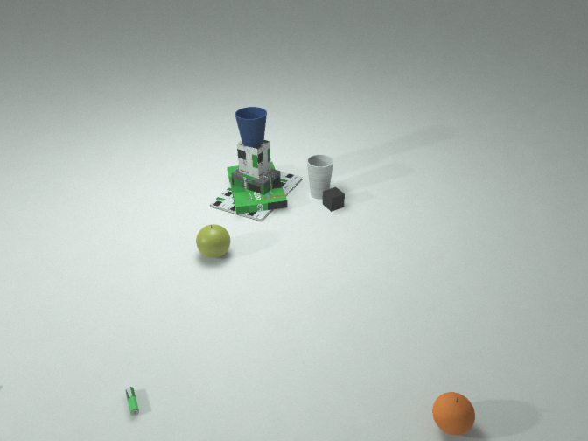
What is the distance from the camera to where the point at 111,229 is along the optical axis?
4.237 feet

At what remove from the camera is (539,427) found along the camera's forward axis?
823 millimetres

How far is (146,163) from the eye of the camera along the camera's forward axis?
5.188ft

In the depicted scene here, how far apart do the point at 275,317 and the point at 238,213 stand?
0.378m

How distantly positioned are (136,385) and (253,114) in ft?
2.418

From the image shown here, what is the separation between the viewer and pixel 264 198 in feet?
4.405

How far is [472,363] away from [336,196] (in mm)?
558

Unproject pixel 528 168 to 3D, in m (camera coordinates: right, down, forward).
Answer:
(0.705, -0.157, 1.517)

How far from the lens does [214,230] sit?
1.157 meters

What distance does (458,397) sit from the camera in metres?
0.802

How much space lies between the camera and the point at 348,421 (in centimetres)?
83.6

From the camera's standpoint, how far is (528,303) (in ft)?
3.459

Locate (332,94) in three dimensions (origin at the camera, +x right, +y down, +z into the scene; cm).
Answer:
(15.2, -51.1, 203.5)

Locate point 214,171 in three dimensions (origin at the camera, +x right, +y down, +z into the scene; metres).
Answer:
(-0.242, -0.148, 1.529)

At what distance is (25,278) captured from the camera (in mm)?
1141

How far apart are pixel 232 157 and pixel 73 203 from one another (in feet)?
1.599
